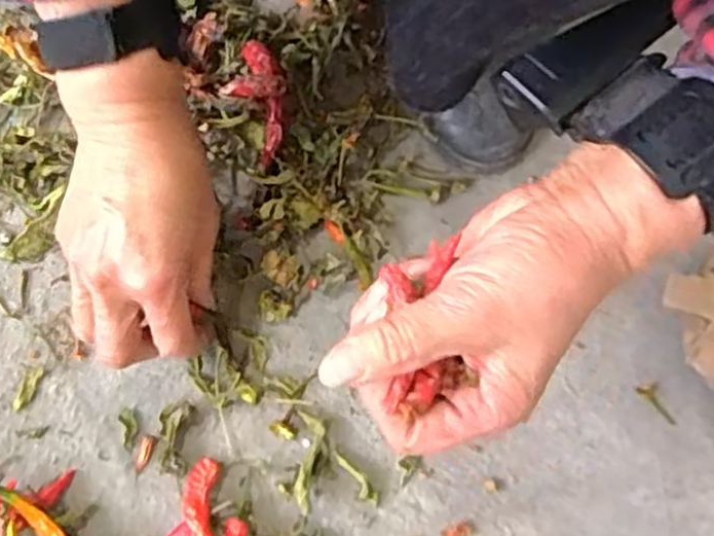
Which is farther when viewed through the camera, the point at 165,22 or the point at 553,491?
the point at 553,491

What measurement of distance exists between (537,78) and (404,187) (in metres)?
0.167

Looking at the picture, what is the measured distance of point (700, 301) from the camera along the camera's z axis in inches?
17.74

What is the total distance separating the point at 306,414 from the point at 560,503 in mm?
146

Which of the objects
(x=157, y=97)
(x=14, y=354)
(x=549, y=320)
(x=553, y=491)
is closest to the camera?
(x=549, y=320)

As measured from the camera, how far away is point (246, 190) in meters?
0.452

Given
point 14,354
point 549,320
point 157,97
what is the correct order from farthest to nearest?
1. point 14,354
2. point 157,97
3. point 549,320

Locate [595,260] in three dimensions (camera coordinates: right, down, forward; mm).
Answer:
(84, -3, 293)

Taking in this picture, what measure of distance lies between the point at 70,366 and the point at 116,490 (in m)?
0.073

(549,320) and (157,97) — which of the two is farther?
(157,97)

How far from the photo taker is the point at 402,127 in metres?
0.479

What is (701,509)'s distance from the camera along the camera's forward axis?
1.459 ft

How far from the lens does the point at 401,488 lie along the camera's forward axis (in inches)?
16.55

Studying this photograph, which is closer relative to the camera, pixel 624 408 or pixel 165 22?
pixel 165 22

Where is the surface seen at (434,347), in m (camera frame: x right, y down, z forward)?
(0.027, 0.030, 0.295)

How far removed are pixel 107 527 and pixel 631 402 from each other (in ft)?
0.985

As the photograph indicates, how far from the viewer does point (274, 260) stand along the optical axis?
43.0 centimetres

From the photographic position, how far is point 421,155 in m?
0.480

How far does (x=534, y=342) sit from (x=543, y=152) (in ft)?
0.752

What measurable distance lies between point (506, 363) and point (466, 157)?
0.192 meters

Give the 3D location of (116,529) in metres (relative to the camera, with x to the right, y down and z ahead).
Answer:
(-0.129, 0.140, 0.383)

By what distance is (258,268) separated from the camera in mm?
434

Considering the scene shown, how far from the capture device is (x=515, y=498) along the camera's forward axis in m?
0.434
